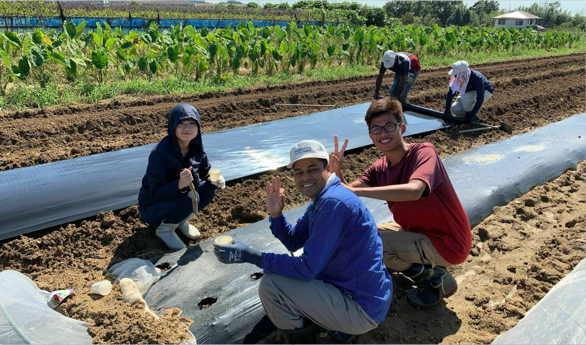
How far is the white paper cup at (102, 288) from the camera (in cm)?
242.2
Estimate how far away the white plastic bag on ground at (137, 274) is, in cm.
268.4
